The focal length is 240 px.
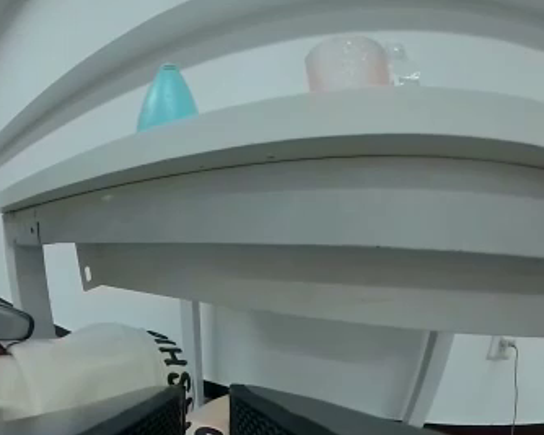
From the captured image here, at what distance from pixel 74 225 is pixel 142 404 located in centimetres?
21.7

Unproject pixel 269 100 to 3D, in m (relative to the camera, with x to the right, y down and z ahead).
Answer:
(0.000, -0.060, 0.125)

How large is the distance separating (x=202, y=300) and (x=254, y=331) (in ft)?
2.084

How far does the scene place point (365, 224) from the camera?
0.478 feet

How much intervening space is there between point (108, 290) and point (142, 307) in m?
0.231

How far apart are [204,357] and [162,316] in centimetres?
24.2

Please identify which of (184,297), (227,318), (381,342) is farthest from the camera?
(227,318)

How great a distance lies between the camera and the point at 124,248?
0.242 m

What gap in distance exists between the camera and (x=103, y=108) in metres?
1.014

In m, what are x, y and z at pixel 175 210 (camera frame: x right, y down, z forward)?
(-0.071, -0.006, 0.174)

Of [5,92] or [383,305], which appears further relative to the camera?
[5,92]

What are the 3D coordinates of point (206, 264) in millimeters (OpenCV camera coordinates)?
(-61, 43, 220)

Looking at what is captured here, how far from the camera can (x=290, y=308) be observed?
0.205m

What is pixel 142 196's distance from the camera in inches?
7.09

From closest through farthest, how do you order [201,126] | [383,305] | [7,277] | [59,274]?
[201,126]
[383,305]
[59,274]
[7,277]

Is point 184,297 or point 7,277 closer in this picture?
point 184,297

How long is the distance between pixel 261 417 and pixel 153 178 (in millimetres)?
172

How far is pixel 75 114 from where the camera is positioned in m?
1.076

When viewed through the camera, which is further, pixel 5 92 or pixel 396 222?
pixel 5 92

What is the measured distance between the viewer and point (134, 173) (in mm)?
160

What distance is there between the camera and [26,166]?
1225 mm

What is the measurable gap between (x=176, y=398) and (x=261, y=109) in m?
0.142

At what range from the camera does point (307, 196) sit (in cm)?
15.3
